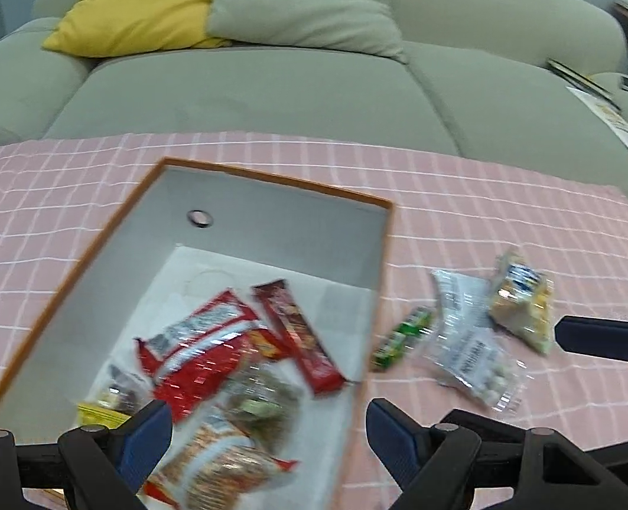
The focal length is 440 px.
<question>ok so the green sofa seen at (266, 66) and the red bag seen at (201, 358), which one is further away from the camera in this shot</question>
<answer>green sofa</answer>
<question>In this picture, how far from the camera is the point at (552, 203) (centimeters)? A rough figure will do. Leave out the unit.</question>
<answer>61</answer>
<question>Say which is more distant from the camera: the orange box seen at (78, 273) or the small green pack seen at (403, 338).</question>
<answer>small green pack</answer>
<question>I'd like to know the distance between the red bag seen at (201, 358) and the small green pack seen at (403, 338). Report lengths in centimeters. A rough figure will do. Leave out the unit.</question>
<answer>17</answer>
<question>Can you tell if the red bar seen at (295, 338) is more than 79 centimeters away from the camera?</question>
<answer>no</answer>
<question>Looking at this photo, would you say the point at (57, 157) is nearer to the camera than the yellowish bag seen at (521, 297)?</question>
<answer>no</answer>
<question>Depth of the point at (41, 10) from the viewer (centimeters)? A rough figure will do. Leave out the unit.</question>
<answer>92</answer>
